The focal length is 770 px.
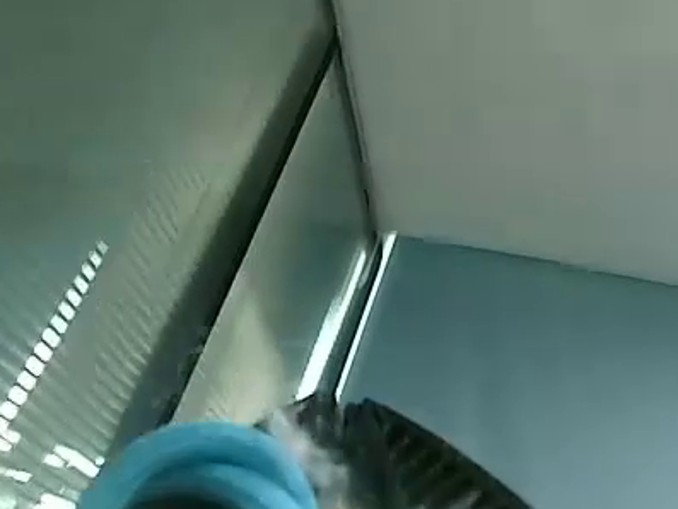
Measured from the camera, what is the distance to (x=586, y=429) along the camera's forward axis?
3.881 feet

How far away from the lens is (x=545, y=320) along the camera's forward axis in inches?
51.24

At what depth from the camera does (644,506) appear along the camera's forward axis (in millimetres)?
1101

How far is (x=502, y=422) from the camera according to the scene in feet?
3.992

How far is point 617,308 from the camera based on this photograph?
4.218 feet

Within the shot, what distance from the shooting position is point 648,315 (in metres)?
1.268

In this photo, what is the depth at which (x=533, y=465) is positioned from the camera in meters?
1.169

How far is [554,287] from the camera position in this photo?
1.332m

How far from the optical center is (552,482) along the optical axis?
1.149 metres
